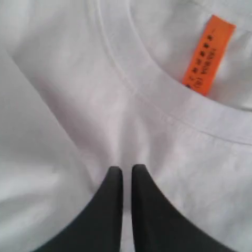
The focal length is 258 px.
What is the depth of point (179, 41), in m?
0.150
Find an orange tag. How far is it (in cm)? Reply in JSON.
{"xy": [209, 55], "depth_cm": 14.9}
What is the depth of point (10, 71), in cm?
15.3
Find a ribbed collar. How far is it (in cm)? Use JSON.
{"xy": [173, 97], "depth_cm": 14.8}
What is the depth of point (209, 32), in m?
0.150
